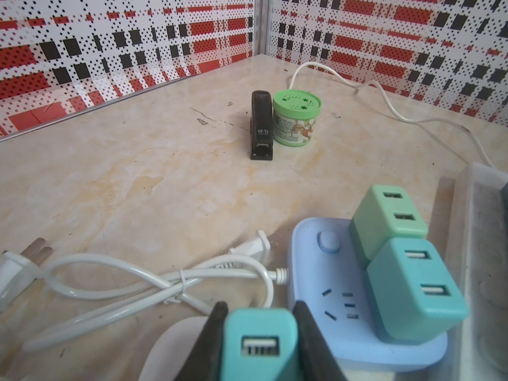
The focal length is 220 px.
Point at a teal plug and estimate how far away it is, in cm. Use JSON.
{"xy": [259, 345], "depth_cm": 7.1}
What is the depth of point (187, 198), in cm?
23.5
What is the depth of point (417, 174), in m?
0.294
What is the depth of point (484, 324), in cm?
14.0
